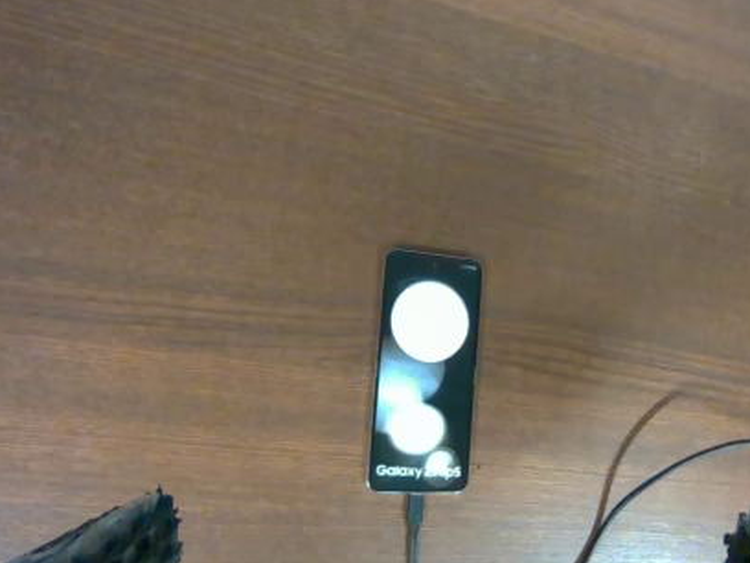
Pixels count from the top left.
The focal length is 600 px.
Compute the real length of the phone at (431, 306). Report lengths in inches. 6.5 in
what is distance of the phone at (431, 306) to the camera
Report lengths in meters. 0.419 m
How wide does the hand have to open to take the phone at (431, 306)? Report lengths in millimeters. 69 mm
